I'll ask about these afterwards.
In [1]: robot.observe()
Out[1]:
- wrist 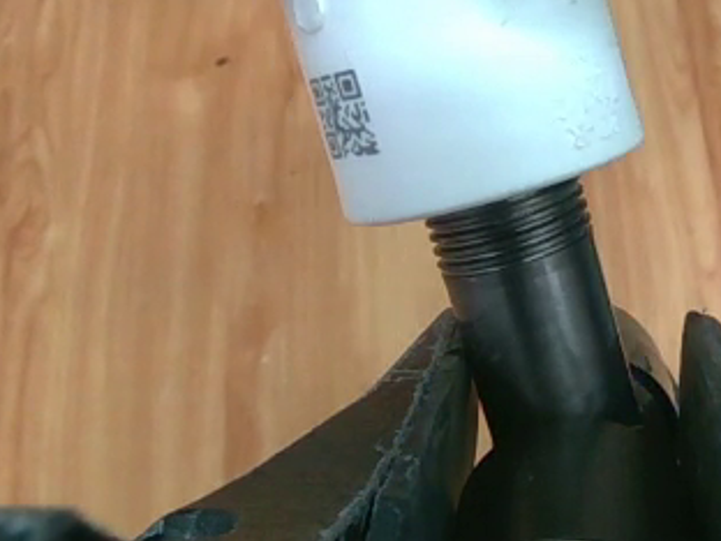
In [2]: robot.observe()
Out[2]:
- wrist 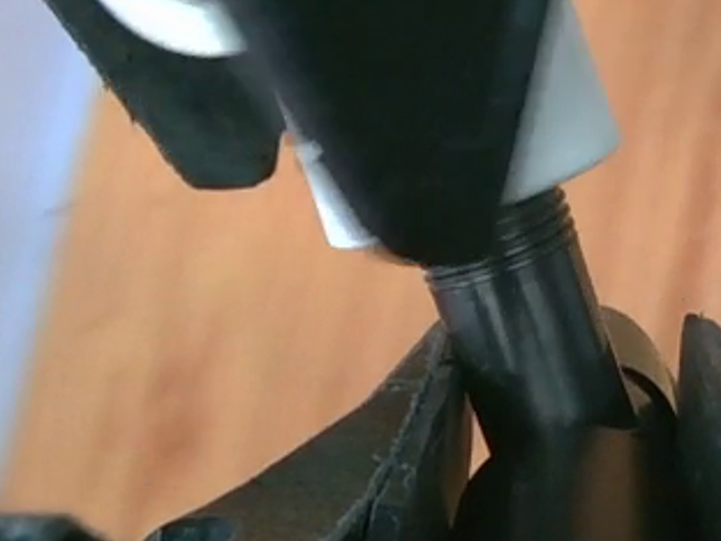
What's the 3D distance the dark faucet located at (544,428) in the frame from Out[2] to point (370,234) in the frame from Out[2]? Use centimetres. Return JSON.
{"value_cm": 3.2}
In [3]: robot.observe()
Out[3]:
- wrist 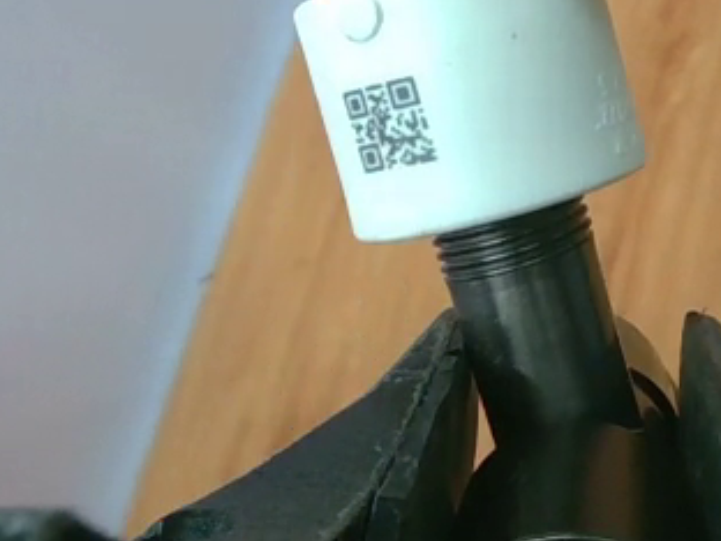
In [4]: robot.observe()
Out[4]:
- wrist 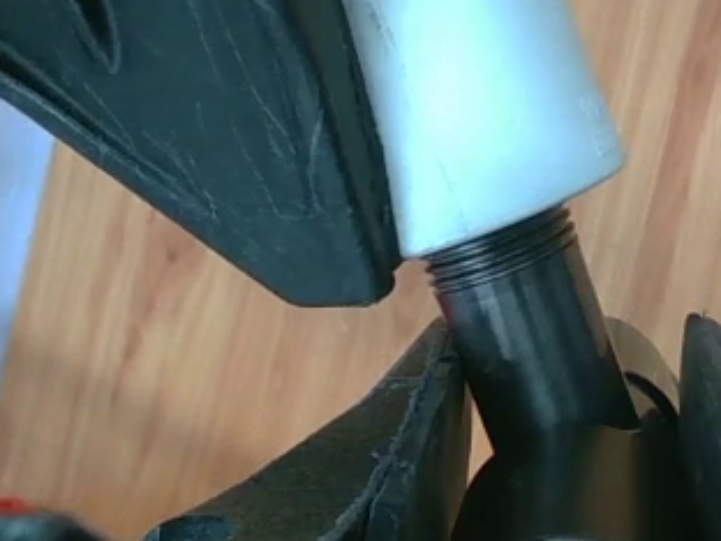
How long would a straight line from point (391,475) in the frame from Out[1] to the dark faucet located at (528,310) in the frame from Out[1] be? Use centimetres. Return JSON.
{"value_cm": 3.4}
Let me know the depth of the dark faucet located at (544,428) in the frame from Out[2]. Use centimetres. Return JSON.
{"value_cm": 11.6}
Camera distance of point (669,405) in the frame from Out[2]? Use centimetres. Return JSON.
{"value_cm": 12.6}
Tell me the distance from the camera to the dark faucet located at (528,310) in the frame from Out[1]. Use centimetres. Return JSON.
{"value_cm": 11.3}
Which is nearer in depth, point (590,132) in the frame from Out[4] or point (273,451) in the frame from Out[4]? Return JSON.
{"value": "point (590,132) in the frame from Out[4]"}
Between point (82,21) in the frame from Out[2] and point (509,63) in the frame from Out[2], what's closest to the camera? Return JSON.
{"value": "point (509,63) in the frame from Out[2]"}
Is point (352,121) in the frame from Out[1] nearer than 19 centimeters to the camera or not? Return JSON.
{"value": true}
